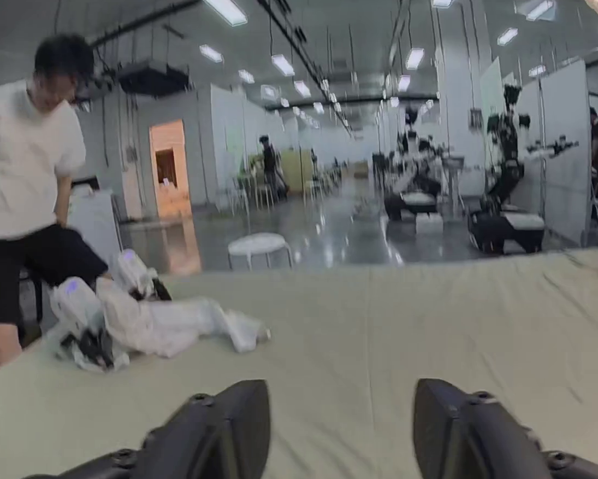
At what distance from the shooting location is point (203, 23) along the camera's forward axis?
560.1cm

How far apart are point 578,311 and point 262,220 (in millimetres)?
4903

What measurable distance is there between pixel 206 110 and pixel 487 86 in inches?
220.72

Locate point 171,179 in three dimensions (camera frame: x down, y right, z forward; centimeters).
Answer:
(-141.1, -305.0, 693.0)

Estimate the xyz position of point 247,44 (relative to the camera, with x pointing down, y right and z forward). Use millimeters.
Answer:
(-4571, -1330, 6368)

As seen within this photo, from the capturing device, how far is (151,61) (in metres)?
5.253

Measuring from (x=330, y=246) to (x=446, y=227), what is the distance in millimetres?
1449

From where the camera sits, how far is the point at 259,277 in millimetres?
1034

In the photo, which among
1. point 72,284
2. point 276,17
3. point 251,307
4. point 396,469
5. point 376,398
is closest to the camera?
point 396,469

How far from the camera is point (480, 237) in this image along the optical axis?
94.16 inches

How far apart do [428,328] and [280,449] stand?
392mm

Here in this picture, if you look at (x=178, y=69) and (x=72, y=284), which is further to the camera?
(x=178, y=69)

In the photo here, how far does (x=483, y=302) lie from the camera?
652 mm

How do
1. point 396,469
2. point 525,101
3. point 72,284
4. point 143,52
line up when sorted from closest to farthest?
point 396,469 → point 72,284 → point 525,101 → point 143,52

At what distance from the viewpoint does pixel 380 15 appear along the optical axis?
5707 mm

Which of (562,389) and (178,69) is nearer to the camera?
(562,389)

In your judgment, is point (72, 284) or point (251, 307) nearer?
point (72, 284)

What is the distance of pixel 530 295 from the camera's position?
2.071ft

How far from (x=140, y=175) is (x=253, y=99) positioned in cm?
333.7

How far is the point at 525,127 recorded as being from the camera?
6.396 feet

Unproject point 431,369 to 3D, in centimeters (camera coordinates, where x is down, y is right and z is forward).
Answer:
(22.0, 21.8, 45.6)

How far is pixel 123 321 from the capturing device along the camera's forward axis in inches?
21.49

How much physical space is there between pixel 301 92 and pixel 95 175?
5.287m
